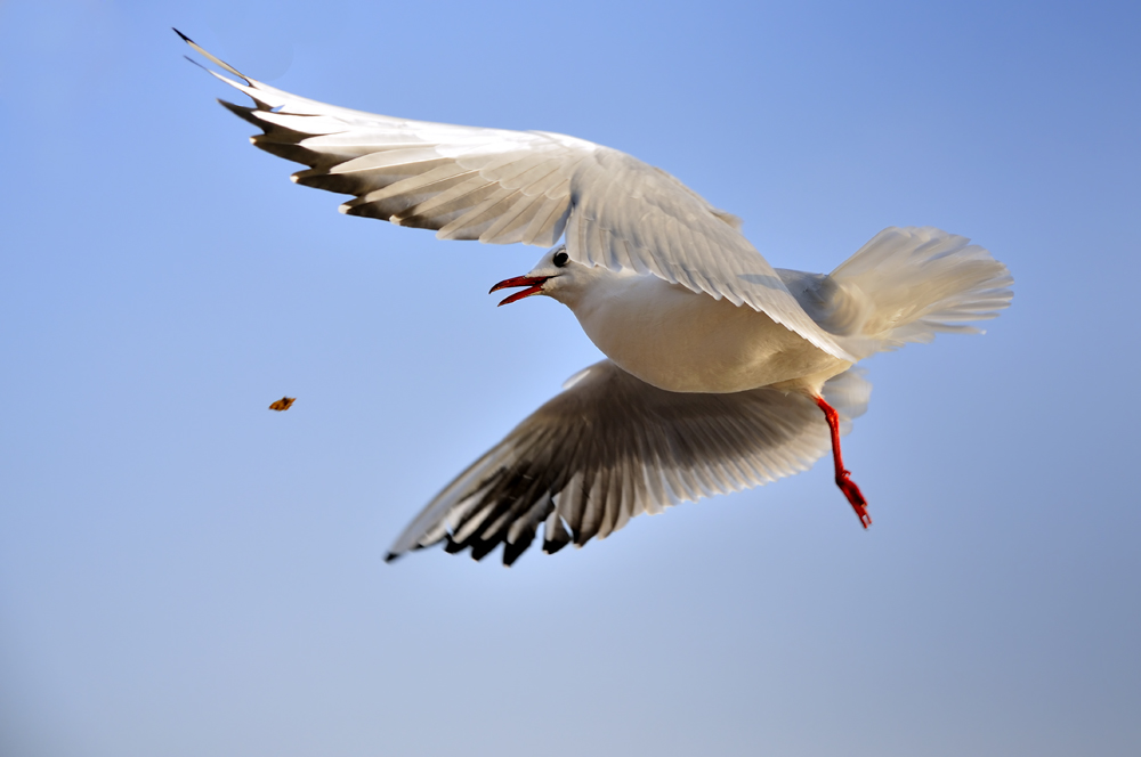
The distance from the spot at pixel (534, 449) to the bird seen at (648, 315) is 0.282 m.
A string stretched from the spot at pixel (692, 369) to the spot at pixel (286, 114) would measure 0.335 m.
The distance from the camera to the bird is 0.918 m.
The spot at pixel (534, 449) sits 1.166 m from the camera.
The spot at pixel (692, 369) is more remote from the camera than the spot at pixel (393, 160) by 0.183 m.
